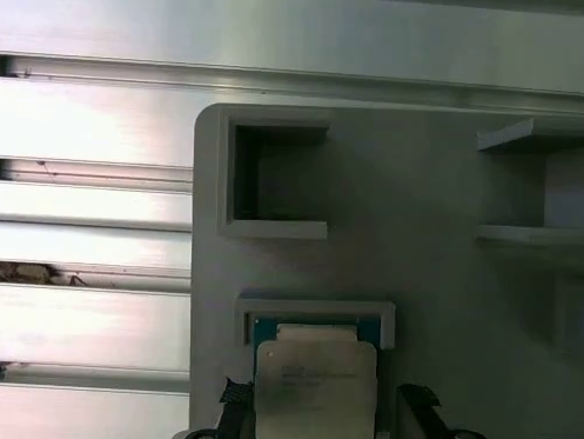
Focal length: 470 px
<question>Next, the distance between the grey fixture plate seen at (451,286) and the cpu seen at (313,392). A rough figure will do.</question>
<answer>I'd say 7 centimeters.</answer>
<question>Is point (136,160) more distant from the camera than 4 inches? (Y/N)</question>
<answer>Y</answer>
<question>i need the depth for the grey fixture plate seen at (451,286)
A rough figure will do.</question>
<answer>Somewhere near 18 centimeters.</answer>
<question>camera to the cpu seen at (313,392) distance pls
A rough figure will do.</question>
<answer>It's roughly 16 centimeters from the lens.</answer>
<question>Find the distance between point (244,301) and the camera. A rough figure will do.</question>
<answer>Its depth is about 17 centimeters.</answer>
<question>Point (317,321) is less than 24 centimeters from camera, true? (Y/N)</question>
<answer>Y</answer>
